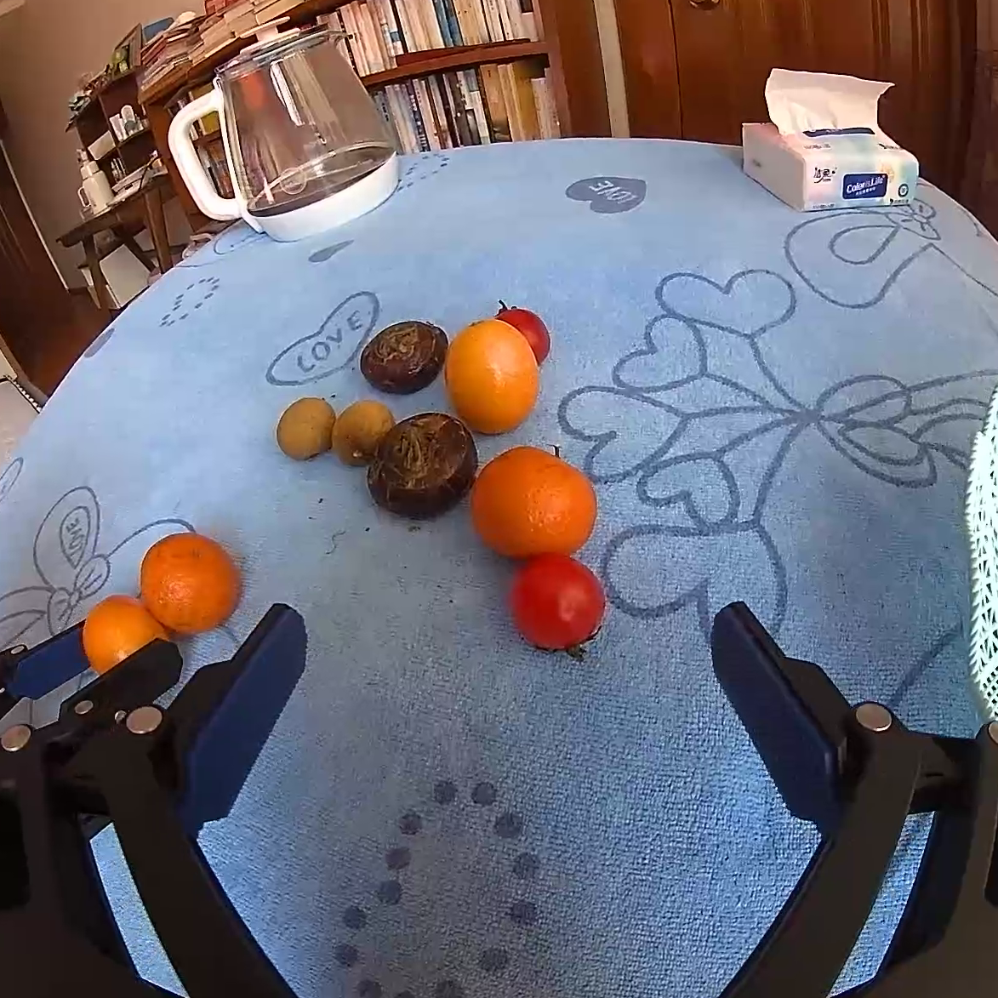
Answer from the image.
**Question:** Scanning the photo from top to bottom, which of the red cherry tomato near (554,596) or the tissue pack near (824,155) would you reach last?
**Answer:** the red cherry tomato

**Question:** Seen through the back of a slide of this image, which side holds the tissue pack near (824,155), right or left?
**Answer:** left

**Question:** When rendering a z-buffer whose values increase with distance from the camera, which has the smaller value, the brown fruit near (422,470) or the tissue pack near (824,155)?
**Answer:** the brown fruit

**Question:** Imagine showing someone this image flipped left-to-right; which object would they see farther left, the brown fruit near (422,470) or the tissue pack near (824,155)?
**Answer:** the tissue pack

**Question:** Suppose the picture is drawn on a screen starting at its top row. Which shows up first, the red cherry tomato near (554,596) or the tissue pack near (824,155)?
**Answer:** the tissue pack

